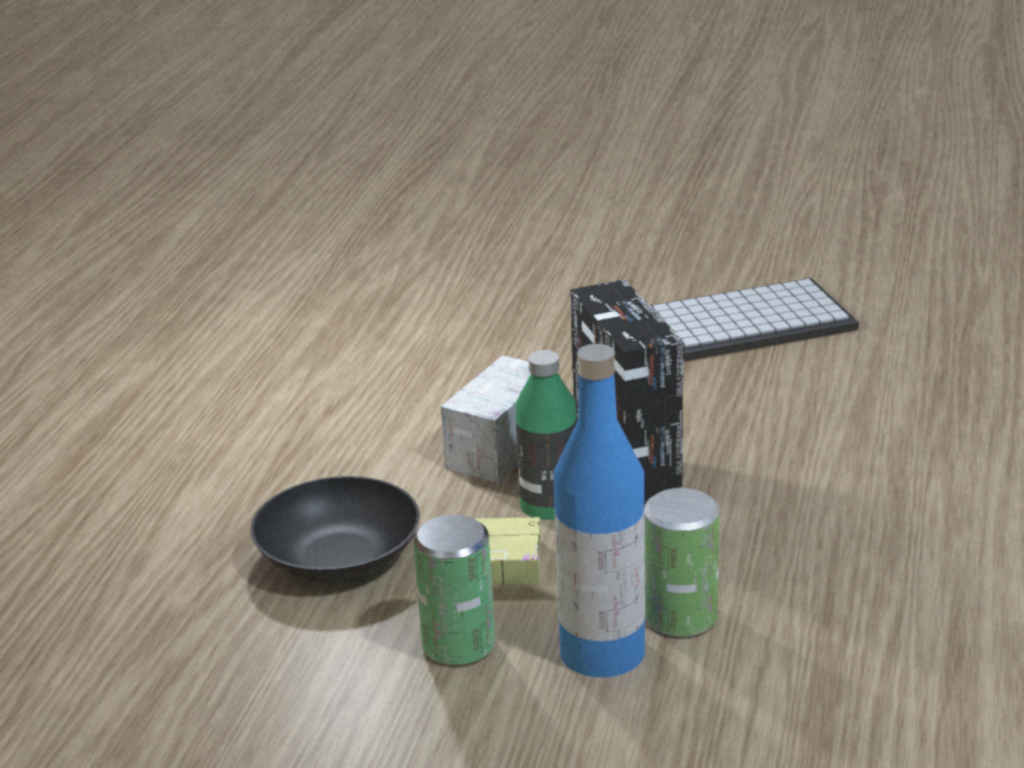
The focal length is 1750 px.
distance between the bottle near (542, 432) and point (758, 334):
0.45 m
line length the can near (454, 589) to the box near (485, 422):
0.31 m
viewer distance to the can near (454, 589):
1.51 m
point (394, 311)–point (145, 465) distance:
0.43 m
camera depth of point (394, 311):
2.18 m
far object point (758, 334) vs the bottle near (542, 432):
Point (758, 334)
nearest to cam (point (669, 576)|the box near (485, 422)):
Point (669, 576)
